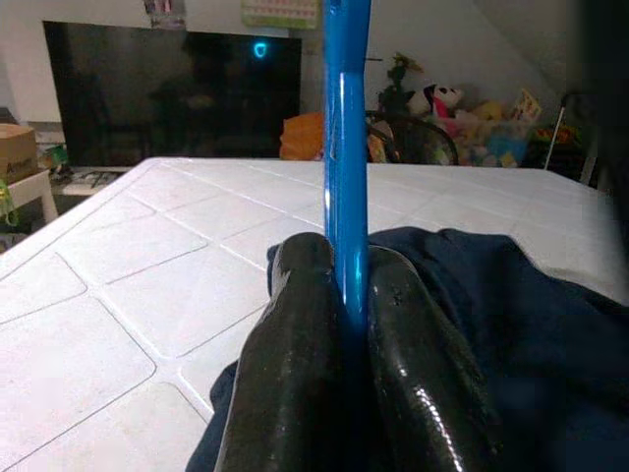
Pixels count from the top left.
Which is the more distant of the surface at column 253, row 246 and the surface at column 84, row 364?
The more distant is the surface at column 253, row 246.
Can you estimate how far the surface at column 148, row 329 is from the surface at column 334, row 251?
It's about 0.280 m.
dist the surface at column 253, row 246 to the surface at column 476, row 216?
Roughly 0.365 m.
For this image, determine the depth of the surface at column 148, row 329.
It's roughly 0.316 m from the lens.
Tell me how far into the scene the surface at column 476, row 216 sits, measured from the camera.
It's 0.628 m away.
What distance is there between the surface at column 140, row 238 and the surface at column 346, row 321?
That's roughly 0.455 m.
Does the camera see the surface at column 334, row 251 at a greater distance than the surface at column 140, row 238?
No.
